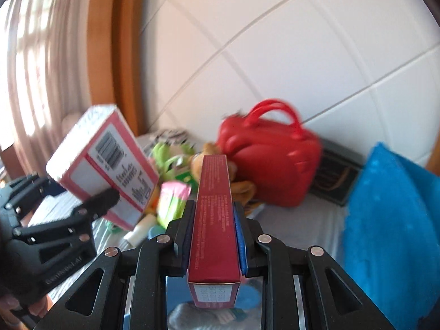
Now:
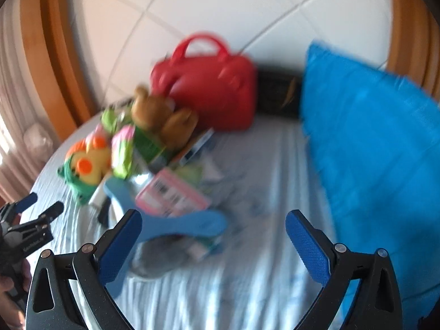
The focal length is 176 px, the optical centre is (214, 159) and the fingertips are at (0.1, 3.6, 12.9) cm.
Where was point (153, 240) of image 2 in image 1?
[191, 305]
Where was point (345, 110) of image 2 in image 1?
[390, 231]
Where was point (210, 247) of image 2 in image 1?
[236, 313]
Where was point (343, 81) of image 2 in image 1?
[398, 205]
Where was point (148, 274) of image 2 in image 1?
out of view
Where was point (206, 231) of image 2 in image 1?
[241, 304]
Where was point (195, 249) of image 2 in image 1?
[225, 314]
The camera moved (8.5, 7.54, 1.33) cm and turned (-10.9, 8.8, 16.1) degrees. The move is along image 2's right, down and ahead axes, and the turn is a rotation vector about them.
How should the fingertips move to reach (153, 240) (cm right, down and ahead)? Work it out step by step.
Same point in image 1: (191, 305)
Lens distortion: too large to triangulate
Estimated depth ≈ 24.2 cm
Right of the camera ≈ -9.5 cm
Down from the camera ≈ 12.8 cm
From the fingertips = (right, down, depth) - fingertips = (-9.5, 12.8, 24.2) - (0.1, 3.6, 12.9) = (-9.6, 9.2, 11.3) cm
If I closed now, would that point be between the fingertips? no
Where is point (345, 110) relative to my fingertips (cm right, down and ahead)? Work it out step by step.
Same point in image 1: (390, 231)
Lens distortion: too large to triangulate
Estimated depth ≈ 20.0 cm
Right of the camera ≈ 19.5 cm
Down from the camera ≈ -7.1 cm
From the fingertips = (right, down, depth) - fingertips = (19.5, -7.1, 20.0) - (0.1, 3.6, 12.9) = (19.4, -10.7, 7.1) cm
If I closed now, would that point be between the fingertips? no
